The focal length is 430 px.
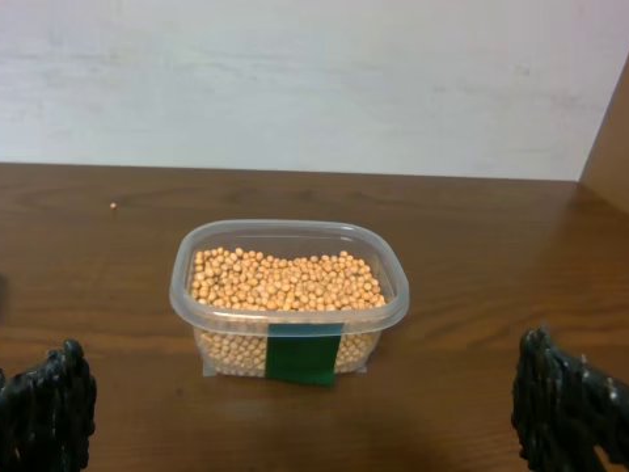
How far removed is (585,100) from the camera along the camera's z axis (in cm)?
63.0

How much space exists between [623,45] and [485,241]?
36.6 cm

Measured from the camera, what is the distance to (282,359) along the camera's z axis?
273mm

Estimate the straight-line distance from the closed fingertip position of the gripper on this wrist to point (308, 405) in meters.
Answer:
0.20

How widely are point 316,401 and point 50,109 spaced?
498 mm

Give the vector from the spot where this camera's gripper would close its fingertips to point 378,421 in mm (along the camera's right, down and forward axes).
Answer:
(46, 86, 184)

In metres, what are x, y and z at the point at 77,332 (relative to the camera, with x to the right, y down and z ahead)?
(-0.181, 0.073, 0.315)

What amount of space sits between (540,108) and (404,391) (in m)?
0.51

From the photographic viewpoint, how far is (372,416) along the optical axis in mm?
281

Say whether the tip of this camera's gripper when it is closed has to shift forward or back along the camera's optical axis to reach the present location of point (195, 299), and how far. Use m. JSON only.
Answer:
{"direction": "forward", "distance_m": 0.182}

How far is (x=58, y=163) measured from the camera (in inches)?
22.12

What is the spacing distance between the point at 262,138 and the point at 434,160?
25.8 cm

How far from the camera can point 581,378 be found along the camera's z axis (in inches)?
2.94

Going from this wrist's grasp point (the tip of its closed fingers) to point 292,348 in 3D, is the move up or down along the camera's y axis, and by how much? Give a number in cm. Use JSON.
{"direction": "down", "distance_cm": 3.6}

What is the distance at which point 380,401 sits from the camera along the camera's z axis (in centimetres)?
29.2

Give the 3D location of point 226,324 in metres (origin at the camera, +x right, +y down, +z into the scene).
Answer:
(-0.052, 0.051, 0.245)

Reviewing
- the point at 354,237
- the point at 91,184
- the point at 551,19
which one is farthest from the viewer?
the point at 551,19

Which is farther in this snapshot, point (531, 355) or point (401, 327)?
point (401, 327)

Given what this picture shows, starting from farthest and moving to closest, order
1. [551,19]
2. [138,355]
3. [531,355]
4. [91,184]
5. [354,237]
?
[551,19], [91,184], [354,237], [138,355], [531,355]

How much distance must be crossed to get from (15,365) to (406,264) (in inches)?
13.55

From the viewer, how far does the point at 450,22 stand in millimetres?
548

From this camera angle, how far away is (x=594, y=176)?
66.0cm

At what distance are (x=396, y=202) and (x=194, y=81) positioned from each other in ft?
1.00

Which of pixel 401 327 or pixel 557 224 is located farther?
pixel 557 224

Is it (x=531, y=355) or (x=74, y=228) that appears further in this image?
(x=74, y=228)

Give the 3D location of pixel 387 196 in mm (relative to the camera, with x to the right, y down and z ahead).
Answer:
(97, -54, 575)

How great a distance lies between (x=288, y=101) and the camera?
0.57 m
